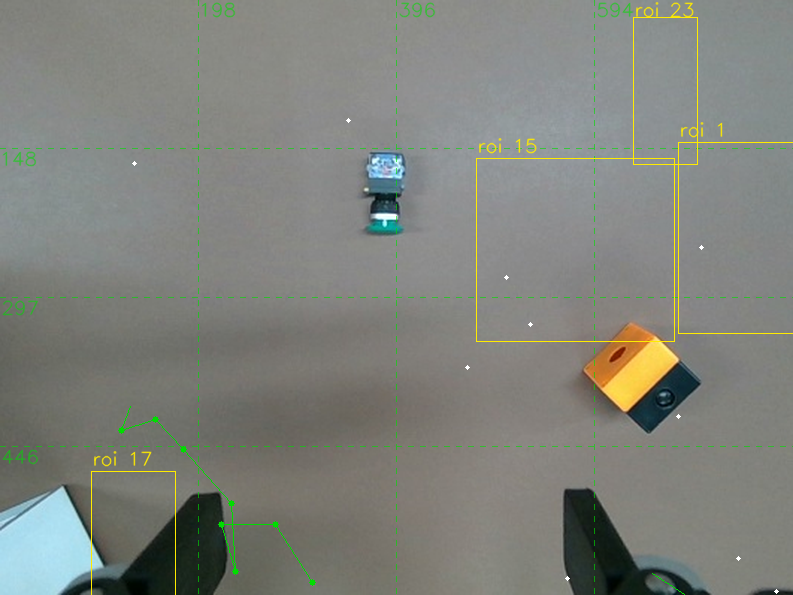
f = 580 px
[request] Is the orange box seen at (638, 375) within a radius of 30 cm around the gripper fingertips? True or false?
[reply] False.
